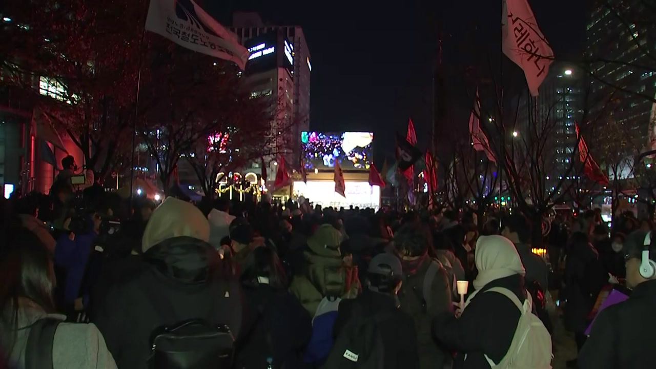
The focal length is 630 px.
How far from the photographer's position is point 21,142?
93.4ft

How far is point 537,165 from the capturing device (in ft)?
51.2

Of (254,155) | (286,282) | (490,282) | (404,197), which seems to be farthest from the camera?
(404,197)

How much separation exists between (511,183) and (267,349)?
40.2ft

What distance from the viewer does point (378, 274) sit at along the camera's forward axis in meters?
4.48

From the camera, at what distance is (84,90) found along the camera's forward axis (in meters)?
13.6

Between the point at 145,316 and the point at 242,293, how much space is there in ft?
1.94

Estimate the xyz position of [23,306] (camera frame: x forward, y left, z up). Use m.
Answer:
(2.42, 1.17, -0.47)

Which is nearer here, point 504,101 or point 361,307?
point 361,307

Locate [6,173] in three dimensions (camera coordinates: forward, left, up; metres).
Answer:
(28.19, 14.45, 0.50)

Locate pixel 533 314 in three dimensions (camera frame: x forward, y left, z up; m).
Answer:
(3.73, -1.22, -0.77)

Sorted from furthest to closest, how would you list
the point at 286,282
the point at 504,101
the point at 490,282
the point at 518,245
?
1. the point at 504,101
2. the point at 518,245
3. the point at 286,282
4. the point at 490,282

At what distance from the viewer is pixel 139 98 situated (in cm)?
1847

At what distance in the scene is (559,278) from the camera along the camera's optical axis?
45.1 feet

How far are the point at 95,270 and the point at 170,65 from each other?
13943mm

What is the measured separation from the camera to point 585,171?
19609mm

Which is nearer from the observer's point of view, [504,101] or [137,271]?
[137,271]

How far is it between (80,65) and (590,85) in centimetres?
1224

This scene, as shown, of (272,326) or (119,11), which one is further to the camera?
(119,11)

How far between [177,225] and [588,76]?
45.1ft

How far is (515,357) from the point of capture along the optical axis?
3594 mm

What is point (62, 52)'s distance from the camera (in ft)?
37.5

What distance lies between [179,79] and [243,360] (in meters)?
16.7
